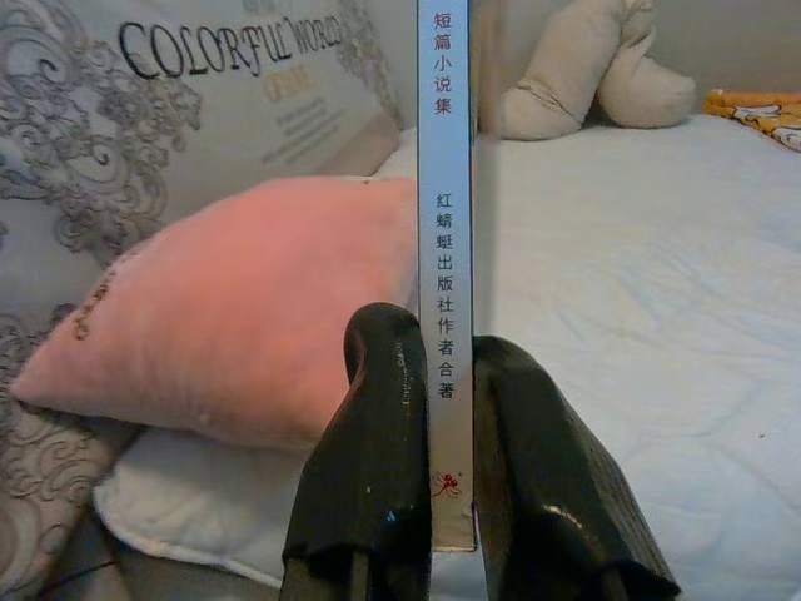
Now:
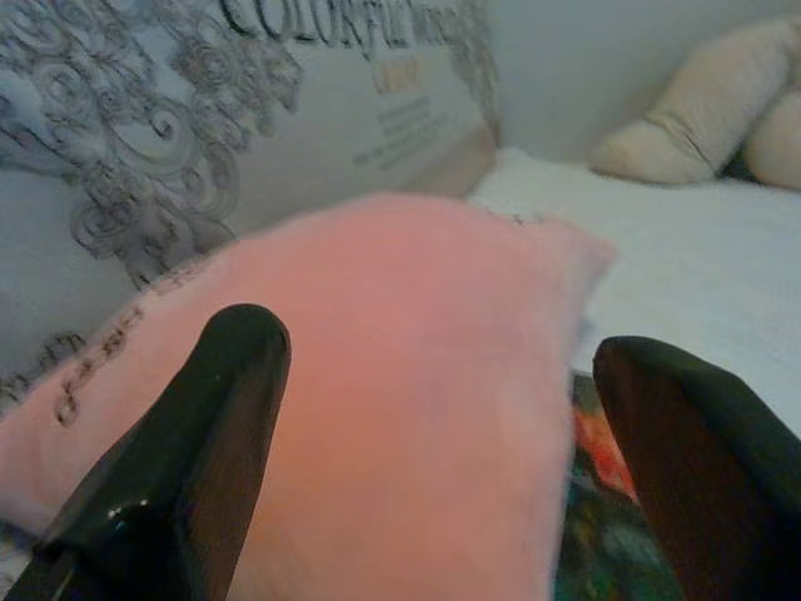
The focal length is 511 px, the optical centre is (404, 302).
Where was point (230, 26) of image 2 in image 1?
[138, 75]
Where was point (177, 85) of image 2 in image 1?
[106, 126]
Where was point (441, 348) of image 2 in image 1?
[296, 261]
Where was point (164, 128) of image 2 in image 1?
[103, 158]
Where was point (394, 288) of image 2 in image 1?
[269, 234]
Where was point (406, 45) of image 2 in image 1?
[291, 58]
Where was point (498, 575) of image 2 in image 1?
[327, 360]
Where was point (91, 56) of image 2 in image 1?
[44, 116]
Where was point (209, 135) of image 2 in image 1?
[137, 158]
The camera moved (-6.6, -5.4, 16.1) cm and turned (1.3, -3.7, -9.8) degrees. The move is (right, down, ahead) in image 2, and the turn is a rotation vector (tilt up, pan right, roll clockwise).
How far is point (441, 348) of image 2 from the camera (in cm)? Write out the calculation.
Same point in image 1: (296, 261)
Lens distortion: small
Corrected for the turn = (296, 261) rotated by (-1.3, 3.7, 9.8) degrees = (337, 258)
Parallax in x = 337 - 441 = -104 px
Pixels from centre = 337 - 404 = -67 px
Depth = (focal length · move right - pixels from centre · move ahead) / parallax = (511 · (-6.6) - (-67) · 16.1) / (-104) = (-3372.6 - (-1078.7)) / (-104) = -2293.9 / (-104) = 22.1 cm
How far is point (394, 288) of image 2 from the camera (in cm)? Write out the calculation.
Same point in image 1: (269, 234)
Lens distortion: small
Corrected for the turn = (269, 234) rotated by (-1.3, 3.7, 9.8) degrees = (316, 228)
Parallax in x = 316 - 394 = -78 px
Pixels from centre = 316 - 404 = -88 px
Depth = (focal length · move right - pixels from centre · move ahead) / parallax = (511 · (-6.6) - (-88) · 16.1) / (-78) = (-3372.6 - (-1416.8)) / (-78) = -1955.8 / (-78) = 25.1 cm
